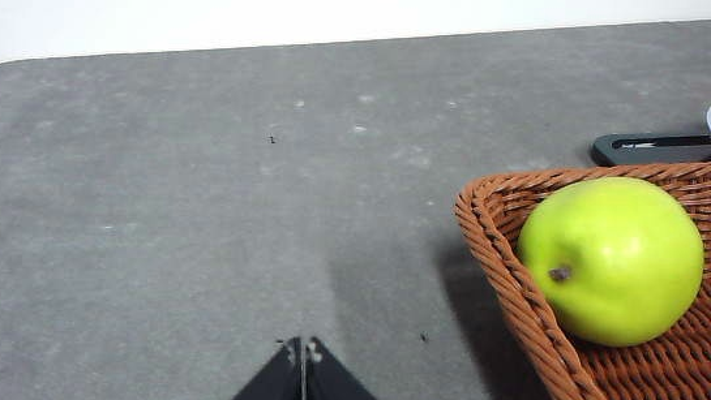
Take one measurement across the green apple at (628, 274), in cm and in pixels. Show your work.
Real span: about 7.1 cm
Edge pixels: (567, 185), (667, 330)
Apparent span = sqrt((667 - 567)^2 + (330 - 185)^2) = 176 px
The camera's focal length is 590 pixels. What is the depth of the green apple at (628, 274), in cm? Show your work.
Distance from the camera = focal length * real span / apparent span = 590 * 7.1 / 176 = 23.8 cm
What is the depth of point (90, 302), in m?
0.327
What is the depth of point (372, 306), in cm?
31.7
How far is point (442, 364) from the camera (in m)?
0.282
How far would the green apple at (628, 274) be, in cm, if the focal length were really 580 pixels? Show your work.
Distance from the camera = focal length * real span / apparent span = 580 * 7.1 / 176 = 23.4 cm
